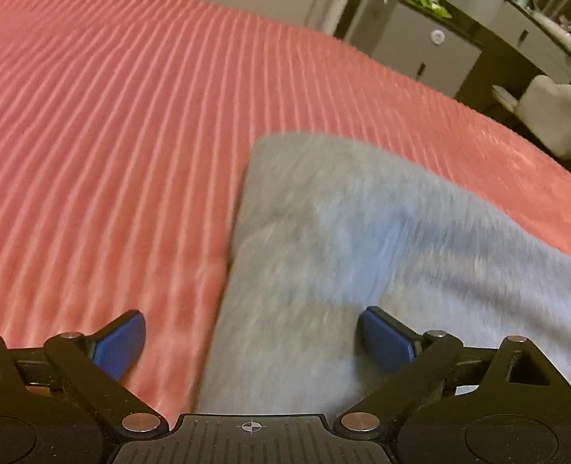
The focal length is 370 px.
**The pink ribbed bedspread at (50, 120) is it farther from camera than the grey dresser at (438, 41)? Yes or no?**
No.

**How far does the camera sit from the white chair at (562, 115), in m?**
Roughly 1.086 m from the viewpoint.

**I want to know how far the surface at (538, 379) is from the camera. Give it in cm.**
Depth: 7.3 cm.

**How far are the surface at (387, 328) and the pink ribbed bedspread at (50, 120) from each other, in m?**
Around 0.236 m, point to point.

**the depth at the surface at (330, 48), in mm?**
The camera is 440 mm from the surface at (330, 48).

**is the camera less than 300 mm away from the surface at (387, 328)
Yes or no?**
Yes.

